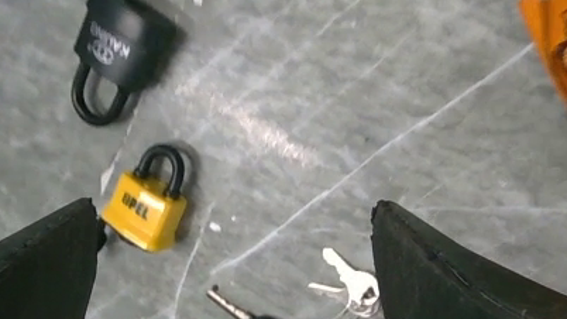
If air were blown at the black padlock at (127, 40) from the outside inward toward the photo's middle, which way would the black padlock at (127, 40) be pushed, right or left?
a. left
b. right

b. right

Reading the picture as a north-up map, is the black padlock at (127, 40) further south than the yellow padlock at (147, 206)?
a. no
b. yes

a. no

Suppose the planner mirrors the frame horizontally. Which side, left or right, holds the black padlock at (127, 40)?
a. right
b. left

a. right

